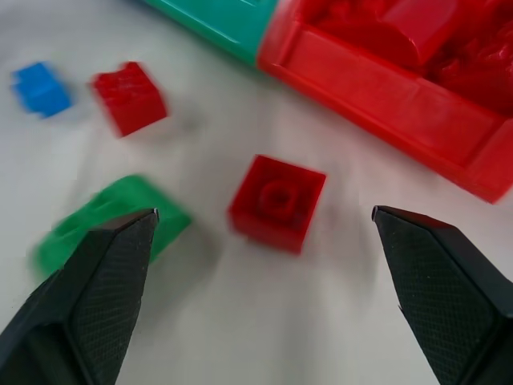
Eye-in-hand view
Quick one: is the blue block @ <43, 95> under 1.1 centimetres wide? No
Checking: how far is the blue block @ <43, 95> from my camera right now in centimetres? 17.7 centimetres
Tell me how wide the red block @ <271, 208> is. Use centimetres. 3.0 centimetres
